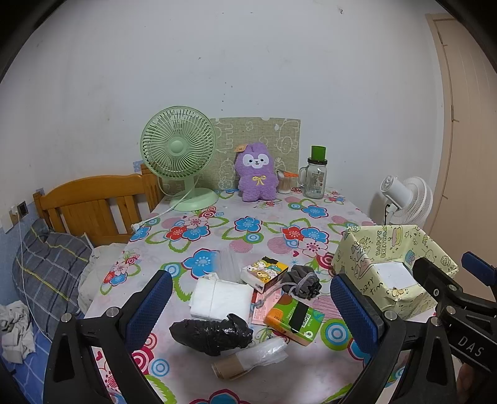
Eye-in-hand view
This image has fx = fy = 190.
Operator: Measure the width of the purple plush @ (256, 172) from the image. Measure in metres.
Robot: about 0.126 m
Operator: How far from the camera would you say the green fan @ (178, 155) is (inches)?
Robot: about 18.5 in
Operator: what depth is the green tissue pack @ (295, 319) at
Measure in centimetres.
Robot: about 22.5 cm
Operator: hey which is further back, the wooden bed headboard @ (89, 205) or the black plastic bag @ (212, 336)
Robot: the wooden bed headboard
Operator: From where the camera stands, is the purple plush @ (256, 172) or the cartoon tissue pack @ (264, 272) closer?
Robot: the cartoon tissue pack
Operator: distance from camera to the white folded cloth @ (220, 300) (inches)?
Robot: about 10.3 in
